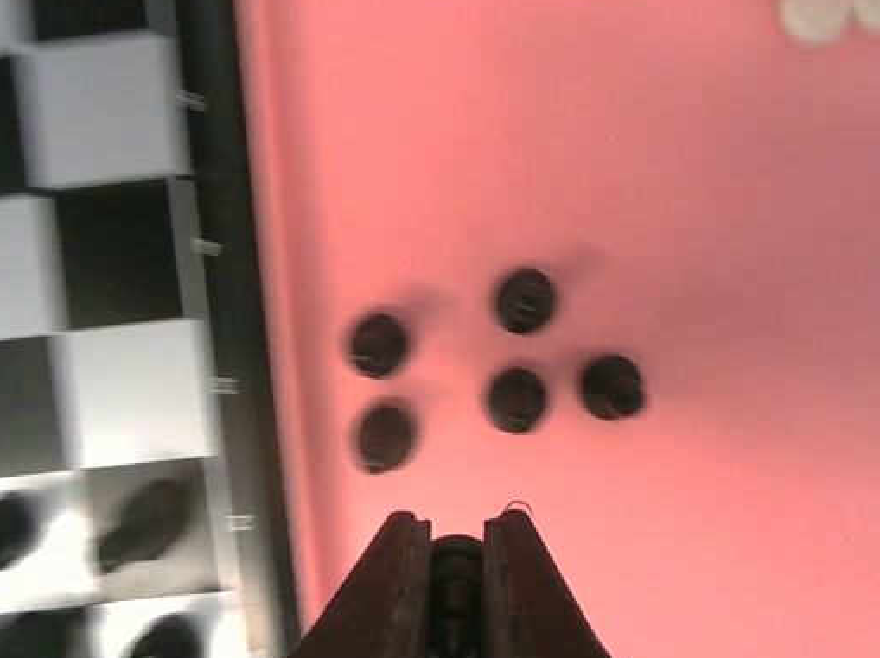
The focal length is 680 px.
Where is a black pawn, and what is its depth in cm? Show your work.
Pixel: (516, 392)
Edge pixels: (501, 429), (530, 372)
Size in the image = √((530 − 501)² + (429 − 372)²) = 64 px
Real size ≈ 1.5 cm
Distance = focal length × real size ÷ size in the image = 680 × 1.5 ÷ 64 = 15.9 cm
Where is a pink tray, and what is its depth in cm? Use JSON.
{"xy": [761, 216], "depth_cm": 16.2}
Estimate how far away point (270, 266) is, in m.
0.155
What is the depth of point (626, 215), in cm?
16.3
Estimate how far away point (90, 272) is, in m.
0.153
